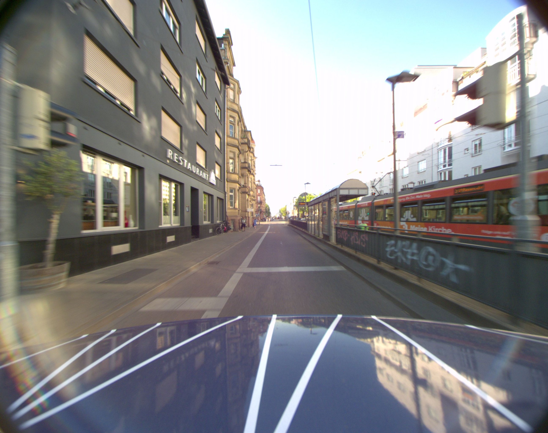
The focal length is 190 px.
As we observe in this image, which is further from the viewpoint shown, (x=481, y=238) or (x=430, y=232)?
(x=430, y=232)

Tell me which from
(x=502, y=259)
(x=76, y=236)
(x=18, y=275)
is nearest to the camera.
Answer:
(x=502, y=259)

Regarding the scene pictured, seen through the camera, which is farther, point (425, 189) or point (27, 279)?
point (425, 189)

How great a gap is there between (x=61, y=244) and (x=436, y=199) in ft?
46.3

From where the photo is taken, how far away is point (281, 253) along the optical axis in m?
8.96

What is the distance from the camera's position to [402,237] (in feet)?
40.3

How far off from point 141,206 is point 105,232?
154 centimetres

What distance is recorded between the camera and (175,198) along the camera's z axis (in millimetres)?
10516

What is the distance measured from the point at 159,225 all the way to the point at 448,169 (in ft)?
96.0

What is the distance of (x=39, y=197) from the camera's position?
3693 mm

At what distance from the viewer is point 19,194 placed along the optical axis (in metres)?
3.92

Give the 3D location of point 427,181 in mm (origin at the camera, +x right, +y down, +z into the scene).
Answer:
(20192, -4933, 25460)

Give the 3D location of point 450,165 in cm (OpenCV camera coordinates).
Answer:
(2023, -614, 2224)

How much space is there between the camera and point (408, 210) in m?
11.8

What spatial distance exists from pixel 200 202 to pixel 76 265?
8385 mm

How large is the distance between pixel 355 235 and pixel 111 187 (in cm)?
906

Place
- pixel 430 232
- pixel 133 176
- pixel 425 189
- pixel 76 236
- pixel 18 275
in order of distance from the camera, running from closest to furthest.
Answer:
1. pixel 18 275
2. pixel 76 236
3. pixel 133 176
4. pixel 430 232
5. pixel 425 189

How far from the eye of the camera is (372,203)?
53.9 feet

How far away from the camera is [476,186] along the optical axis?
7784mm

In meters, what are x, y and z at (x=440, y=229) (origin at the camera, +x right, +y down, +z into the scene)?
(8.03, 0.55, 9.34)

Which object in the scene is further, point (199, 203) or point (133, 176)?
point (199, 203)

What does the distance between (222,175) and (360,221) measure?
46.5 ft

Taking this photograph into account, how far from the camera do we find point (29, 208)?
4023 millimetres
